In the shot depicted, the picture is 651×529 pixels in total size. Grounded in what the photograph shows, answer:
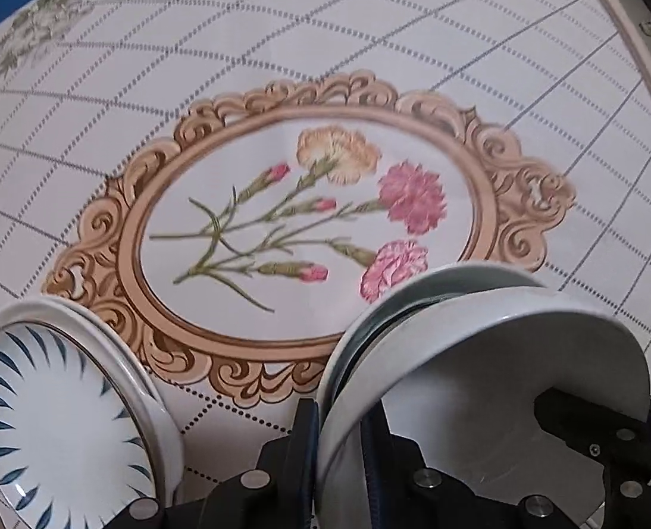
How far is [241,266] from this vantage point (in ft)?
0.74

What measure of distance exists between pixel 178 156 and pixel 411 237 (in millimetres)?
167

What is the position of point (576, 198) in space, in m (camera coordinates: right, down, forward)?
(0.195, -0.059, 0.234)

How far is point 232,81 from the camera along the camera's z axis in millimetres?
237

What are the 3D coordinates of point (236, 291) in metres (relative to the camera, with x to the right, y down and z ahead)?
(-0.056, 0.016, 0.223)

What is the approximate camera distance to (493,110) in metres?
0.24

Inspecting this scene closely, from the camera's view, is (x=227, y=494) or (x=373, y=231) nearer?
(x=227, y=494)

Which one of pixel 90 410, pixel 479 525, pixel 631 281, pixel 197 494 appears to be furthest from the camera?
pixel 631 281

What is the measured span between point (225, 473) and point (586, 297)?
0.30 m

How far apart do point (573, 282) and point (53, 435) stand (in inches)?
15.88

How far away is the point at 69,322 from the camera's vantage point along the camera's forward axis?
175 mm

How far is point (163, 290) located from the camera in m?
0.22

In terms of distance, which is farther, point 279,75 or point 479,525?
point 279,75

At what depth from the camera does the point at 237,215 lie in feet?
0.75

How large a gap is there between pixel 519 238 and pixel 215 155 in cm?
21.5

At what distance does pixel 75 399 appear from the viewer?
18.9cm

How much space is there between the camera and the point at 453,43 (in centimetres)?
24.5
